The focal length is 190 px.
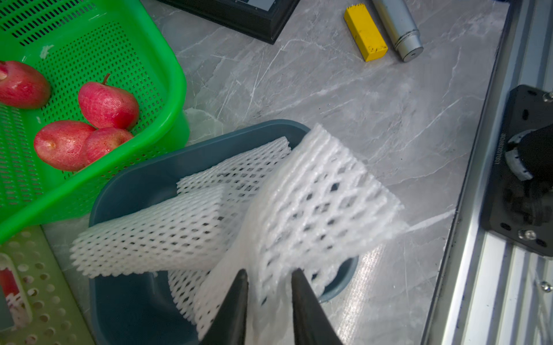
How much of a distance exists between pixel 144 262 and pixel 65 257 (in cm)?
17.4

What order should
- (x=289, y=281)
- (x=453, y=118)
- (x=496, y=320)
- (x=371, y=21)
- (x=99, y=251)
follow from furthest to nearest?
(x=371, y=21) > (x=453, y=118) > (x=496, y=320) > (x=99, y=251) > (x=289, y=281)

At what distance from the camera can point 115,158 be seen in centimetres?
16.7

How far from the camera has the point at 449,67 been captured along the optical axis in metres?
0.281

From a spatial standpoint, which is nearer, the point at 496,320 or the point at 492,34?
the point at 496,320

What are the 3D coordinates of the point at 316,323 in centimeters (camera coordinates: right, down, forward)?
(1.5, 4.7, 6.2)

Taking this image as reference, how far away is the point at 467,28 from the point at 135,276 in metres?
0.555

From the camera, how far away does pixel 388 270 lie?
0.715 ft

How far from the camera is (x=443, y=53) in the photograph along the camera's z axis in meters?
0.288

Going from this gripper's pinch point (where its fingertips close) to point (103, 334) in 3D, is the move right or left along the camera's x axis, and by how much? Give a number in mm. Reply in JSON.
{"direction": "left", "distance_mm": 138}

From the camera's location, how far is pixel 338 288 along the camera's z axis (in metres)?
0.158

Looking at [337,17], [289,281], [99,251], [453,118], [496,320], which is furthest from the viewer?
[337,17]

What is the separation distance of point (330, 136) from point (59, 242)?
0.348 metres

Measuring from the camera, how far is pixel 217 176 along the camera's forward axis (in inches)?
8.52

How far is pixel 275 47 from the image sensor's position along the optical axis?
12.17 inches

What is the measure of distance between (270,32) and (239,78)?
83 mm

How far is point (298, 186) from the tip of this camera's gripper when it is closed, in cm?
4.5

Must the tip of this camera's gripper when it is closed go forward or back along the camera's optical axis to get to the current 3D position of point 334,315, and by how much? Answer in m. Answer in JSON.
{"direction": "forward", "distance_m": 0.115}

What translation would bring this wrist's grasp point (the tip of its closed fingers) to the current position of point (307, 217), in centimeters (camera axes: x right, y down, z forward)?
(1.8, -2.8, 0.2)

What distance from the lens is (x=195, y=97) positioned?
292 millimetres

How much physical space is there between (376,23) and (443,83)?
133mm

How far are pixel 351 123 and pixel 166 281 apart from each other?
0.297m

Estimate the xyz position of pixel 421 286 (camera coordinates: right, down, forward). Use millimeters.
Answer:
(166, 120, 212)

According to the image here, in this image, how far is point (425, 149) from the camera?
252 millimetres

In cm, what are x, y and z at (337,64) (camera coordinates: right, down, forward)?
(10.2, -15.0, 29.4)

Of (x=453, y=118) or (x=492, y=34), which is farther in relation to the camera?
(x=492, y=34)

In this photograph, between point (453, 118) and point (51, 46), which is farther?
point (51, 46)
